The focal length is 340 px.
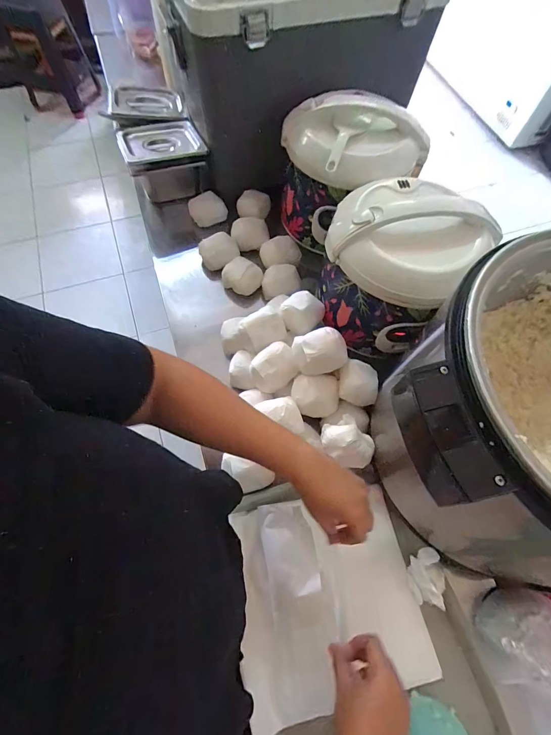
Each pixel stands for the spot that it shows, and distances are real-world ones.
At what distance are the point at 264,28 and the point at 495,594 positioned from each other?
96.0cm

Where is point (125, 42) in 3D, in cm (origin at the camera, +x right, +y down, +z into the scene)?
(-51.9, -112.3, 117.2)

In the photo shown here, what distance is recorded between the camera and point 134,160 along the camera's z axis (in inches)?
27.28

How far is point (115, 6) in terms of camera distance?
1.058 meters

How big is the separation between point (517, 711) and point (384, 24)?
45.37 inches

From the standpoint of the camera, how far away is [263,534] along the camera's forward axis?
49.5 cm

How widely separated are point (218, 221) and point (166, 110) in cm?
30.3

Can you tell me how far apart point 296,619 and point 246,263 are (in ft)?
2.019

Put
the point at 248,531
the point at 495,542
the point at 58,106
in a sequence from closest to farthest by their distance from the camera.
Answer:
the point at 495,542
the point at 248,531
the point at 58,106

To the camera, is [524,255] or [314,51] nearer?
[524,255]

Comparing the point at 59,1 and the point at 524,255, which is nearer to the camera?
the point at 524,255

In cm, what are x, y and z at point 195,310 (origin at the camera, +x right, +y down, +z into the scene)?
(-16.6, -11.9, 70.5)

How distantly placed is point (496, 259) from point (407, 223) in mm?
173

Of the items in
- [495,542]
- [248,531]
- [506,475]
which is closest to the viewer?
[506,475]

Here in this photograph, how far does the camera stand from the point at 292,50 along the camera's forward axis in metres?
0.647

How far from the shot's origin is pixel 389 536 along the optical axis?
1.675 feet

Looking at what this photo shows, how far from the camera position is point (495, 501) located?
386mm

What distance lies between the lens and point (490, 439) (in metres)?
0.285

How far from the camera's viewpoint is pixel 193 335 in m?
0.664

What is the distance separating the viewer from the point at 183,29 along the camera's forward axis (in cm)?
59.8

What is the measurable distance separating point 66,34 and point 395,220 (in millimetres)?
2604

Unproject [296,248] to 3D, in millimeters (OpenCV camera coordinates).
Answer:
(46, -260, 745)

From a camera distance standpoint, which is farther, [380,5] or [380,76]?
[380,76]
